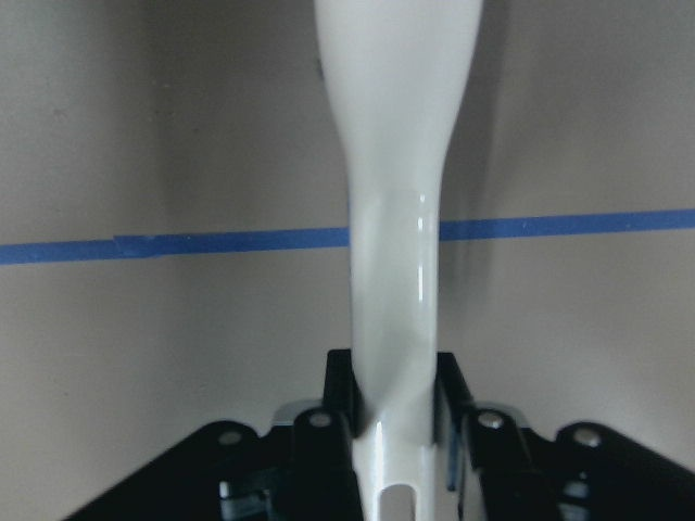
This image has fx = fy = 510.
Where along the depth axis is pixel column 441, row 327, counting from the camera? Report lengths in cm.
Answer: Its depth is about 25 cm.
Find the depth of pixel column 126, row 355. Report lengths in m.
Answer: It's about 0.25 m away.
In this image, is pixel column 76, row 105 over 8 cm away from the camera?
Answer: Yes.
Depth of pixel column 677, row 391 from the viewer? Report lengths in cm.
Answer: It's roughly 29 cm from the lens.
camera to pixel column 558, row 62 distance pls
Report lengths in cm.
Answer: 18 cm.
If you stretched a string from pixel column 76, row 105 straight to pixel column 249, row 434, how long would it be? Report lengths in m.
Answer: 0.14 m
